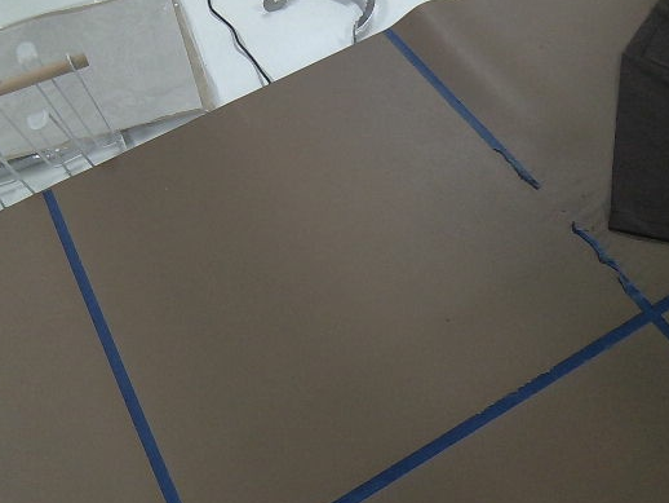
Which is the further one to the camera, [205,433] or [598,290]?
[598,290]

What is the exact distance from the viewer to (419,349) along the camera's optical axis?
0.49 meters

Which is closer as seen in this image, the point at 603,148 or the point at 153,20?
the point at 603,148

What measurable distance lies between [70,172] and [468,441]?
1.814 ft

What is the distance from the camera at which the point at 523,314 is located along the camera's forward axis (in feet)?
1.66

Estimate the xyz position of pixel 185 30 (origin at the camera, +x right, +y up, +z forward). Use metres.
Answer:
(-0.209, 0.310, 0.842)

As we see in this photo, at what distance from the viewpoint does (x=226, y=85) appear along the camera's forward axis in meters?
0.80

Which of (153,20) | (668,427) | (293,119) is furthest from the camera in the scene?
(153,20)

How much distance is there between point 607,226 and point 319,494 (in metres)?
0.34

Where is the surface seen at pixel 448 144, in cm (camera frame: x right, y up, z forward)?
(11.2, 10.5, 59.7)

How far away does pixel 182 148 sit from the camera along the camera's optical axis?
2.012ft

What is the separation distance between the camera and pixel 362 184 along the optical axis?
1.901 ft

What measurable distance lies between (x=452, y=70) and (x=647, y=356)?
1.115ft

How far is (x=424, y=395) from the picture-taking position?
0.48 metres

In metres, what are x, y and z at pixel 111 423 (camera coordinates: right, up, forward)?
(-0.180, -0.139, 0.477)

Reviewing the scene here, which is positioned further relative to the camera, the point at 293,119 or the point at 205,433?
the point at 293,119

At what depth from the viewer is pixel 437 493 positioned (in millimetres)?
440

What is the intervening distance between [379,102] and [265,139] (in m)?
0.12

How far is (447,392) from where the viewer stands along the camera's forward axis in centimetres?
47.6

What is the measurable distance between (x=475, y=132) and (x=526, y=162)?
0.06 meters

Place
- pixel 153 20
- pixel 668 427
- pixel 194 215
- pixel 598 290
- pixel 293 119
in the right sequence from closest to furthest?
pixel 668 427 < pixel 598 290 < pixel 194 215 < pixel 293 119 < pixel 153 20

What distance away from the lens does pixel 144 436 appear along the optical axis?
47.1 centimetres

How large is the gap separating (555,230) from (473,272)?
0.09m
